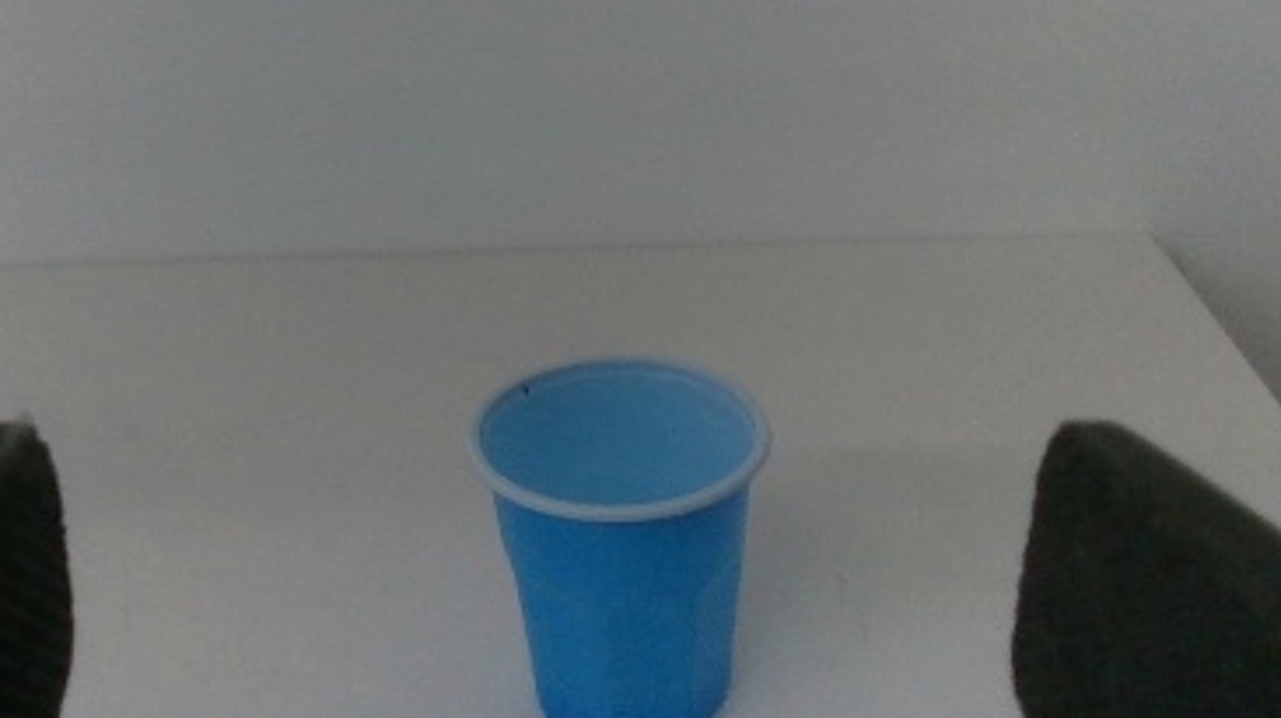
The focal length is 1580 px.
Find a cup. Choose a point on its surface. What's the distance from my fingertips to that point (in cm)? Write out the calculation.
Where the fingertips would meet: pixel (536, 558), depth ≈ 11.9 cm
Cup: pixel (628, 548), depth ≈ 35.0 cm
Ahead = object depth - fingertip depth = 35.0 - 11.9 = 23.1 cm
Right of the fingertips ≈ 3.5 cm
Down from the fingertips ≈ 6.0 cm
Total distance = sqrt(ahead^2 + right^2 + down^2) = sqrt(23.1^2 + 3.5^2 + 6.0^2) = 24.1 cm
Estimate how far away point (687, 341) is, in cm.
58.4
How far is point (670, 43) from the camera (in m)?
0.630
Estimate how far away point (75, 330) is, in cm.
62.9
